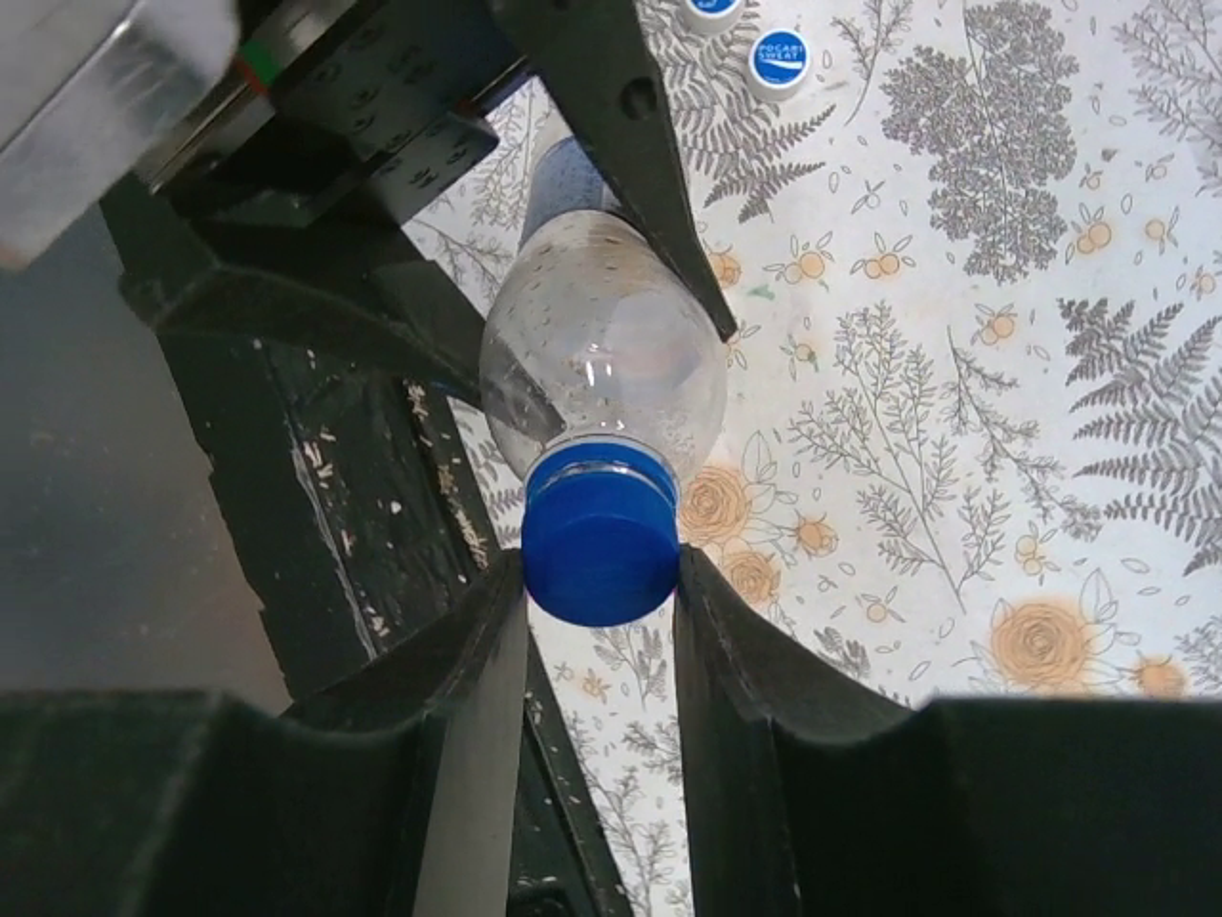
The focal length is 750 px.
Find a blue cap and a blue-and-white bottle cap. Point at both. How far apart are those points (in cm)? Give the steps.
Blue cap: pixel (600, 530), depth ≈ 13.3 cm
Blue-and-white bottle cap: pixel (778, 65), depth ≈ 35.1 cm
Offset across the image ≈ 21.6 cm
Depth offset = 35.1 - 13.3 = 21.8 cm
Total distance = sqrt(offset across the image^2 + depth offset^2) = sqrt(21.6^2 + 21.8^2) = 30.7 cm
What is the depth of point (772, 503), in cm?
37.2
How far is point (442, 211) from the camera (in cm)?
39.1
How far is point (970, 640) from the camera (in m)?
0.361
